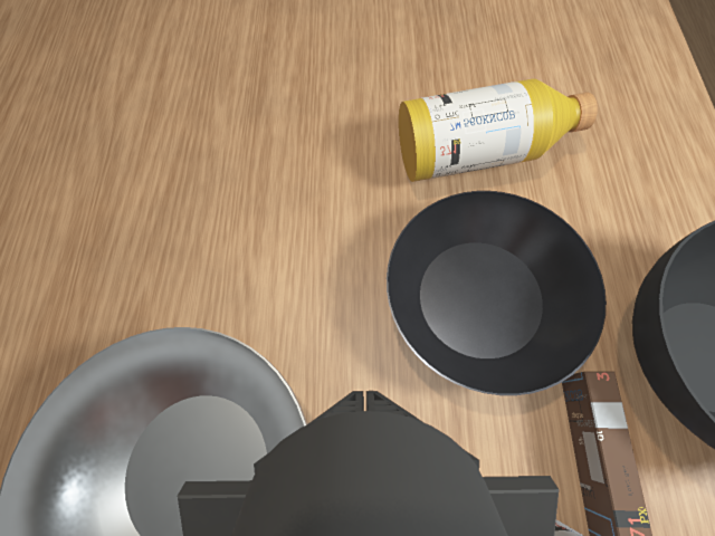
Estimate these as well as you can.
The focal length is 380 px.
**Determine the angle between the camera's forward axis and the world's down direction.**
21 degrees

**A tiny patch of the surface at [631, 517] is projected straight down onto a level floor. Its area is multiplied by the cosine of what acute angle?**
0 degrees

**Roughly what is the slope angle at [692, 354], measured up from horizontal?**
0 degrees

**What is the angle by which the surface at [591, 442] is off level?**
90 degrees

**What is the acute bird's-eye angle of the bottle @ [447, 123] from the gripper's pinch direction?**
9 degrees

